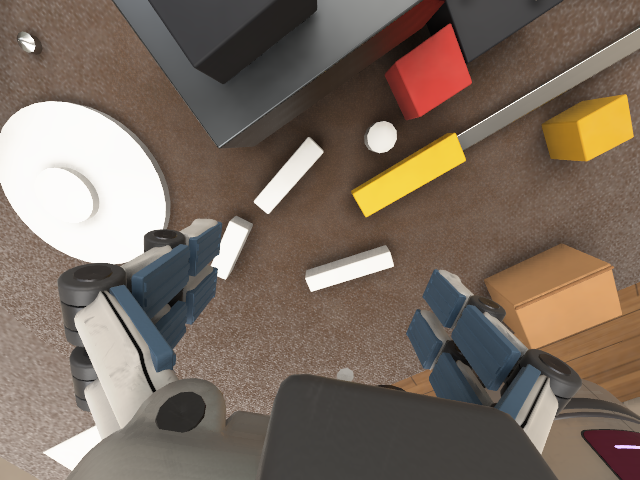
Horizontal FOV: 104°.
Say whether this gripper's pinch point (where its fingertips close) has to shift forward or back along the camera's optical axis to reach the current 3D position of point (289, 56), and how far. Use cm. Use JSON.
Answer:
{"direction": "forward", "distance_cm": 4.6}

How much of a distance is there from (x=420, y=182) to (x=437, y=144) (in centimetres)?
4.7

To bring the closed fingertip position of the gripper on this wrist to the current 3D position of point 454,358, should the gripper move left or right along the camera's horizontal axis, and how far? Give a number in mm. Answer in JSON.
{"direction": "right", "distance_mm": 63}

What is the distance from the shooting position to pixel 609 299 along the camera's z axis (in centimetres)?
32.9

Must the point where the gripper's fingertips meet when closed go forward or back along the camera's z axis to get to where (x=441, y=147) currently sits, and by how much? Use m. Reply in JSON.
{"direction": "forward", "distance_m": 0.155}

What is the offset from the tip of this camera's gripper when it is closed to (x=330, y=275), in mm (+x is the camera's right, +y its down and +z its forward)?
(14, 28, 222)

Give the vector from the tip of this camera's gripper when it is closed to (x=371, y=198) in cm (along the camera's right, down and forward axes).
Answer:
(6.6, -7.9, 17.8)

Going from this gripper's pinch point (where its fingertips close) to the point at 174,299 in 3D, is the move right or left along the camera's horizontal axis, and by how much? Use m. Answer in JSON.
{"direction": "left", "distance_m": 0.066}

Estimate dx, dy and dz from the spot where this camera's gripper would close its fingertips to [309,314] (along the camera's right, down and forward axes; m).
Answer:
(-0.019, 0.102, 0.279)

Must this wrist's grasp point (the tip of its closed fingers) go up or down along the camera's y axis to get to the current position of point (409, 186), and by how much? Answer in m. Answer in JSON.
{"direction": "up", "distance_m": 0.093}

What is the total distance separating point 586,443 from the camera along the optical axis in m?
0.313

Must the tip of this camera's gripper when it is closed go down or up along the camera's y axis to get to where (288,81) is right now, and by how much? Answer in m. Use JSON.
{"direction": "up", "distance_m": 0.151}

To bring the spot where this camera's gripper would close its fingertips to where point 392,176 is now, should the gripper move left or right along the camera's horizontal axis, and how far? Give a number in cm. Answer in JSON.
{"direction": "right", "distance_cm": 9.0}

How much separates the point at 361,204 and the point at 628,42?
33.6 centimetres

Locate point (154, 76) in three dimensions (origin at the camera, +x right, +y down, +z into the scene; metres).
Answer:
(-0.200, -0.197, 0.303)

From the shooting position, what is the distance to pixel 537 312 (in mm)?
337

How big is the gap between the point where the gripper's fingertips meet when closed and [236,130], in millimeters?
153

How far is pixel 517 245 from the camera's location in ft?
1.239

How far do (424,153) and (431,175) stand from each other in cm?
2.9

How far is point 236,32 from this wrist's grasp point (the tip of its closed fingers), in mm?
156
